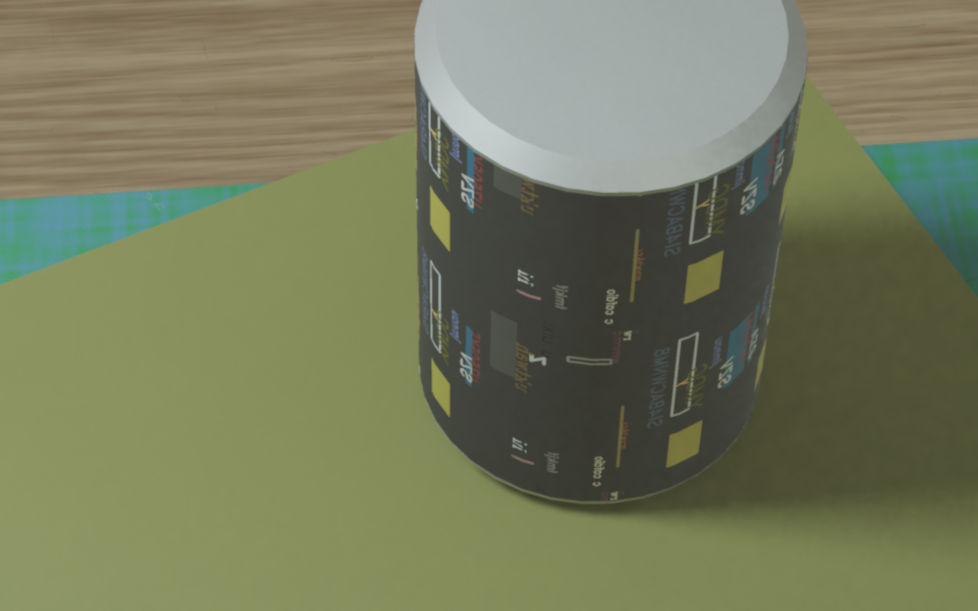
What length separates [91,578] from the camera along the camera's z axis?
0.58 m

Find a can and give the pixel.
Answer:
[600, 231]

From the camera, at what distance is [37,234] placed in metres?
0.64

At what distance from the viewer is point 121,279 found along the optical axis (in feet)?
2.06

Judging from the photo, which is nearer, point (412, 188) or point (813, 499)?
point (813, 499)

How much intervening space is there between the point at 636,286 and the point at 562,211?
0.084ft

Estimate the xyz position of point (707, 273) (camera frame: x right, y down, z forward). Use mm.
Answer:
(41, -6, 535)

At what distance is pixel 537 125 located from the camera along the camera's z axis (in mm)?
512

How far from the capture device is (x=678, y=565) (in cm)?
58.4

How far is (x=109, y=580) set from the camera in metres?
0.58

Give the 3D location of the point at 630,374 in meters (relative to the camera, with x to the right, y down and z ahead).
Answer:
(0.028, 0.014, 0.553)

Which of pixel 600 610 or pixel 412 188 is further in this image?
pixel 412 188

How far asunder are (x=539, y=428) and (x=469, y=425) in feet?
0.07

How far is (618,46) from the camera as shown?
0.52m

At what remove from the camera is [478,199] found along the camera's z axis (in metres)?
0.52

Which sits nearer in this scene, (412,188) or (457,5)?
(457,5)

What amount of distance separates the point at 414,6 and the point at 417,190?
1147 millimetres

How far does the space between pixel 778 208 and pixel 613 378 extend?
0.153ft
